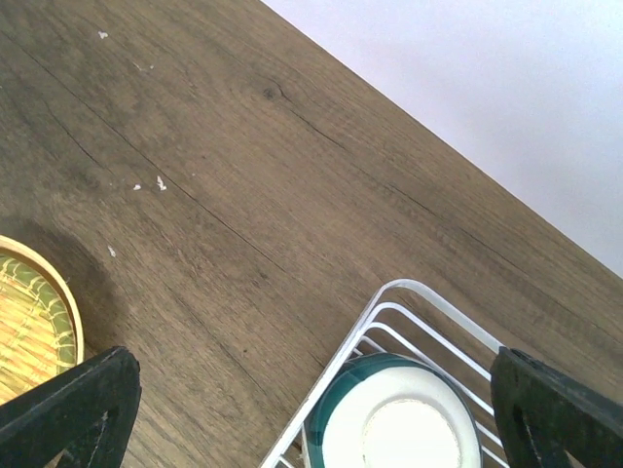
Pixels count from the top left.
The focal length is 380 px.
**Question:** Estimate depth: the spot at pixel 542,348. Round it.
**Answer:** 33 cm

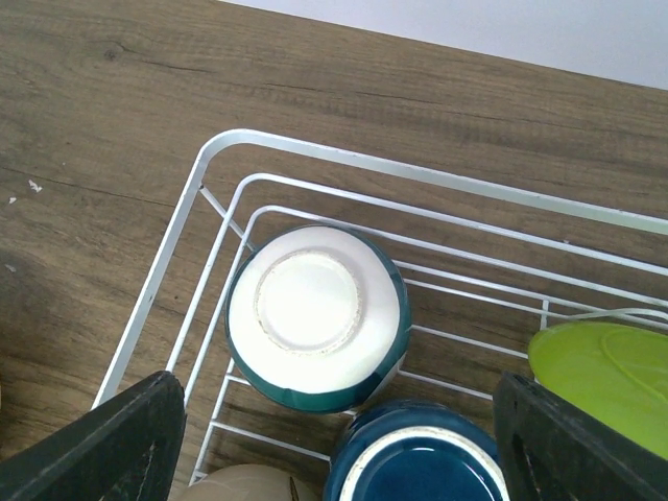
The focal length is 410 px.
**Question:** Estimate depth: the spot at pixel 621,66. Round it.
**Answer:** 35 cm

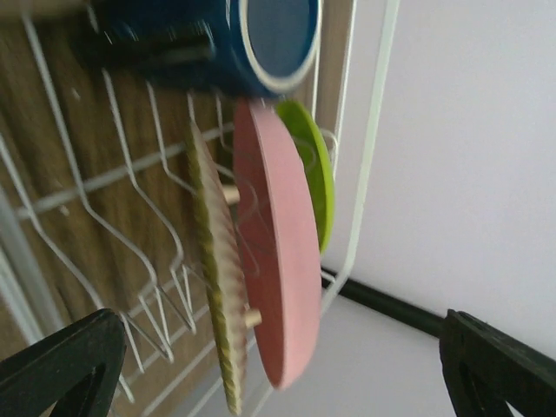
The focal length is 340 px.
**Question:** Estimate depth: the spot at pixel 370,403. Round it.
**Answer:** 47 cm

